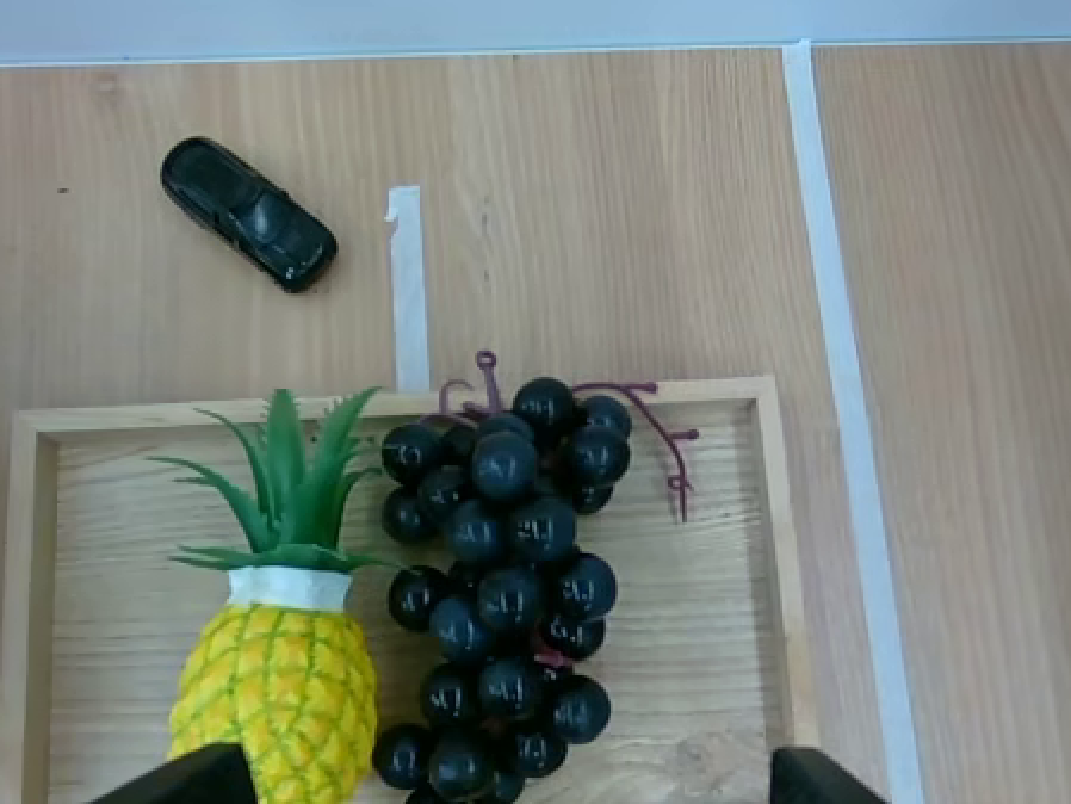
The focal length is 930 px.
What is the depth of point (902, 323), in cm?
36.4
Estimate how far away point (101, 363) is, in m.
0.337
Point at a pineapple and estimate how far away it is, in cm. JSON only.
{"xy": [280, 683], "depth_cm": 25.9}
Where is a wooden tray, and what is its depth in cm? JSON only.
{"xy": [702, 666], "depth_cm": 32.5}
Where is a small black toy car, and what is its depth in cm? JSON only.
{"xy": [206, 177], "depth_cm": 33.0}
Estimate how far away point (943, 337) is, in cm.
36.4
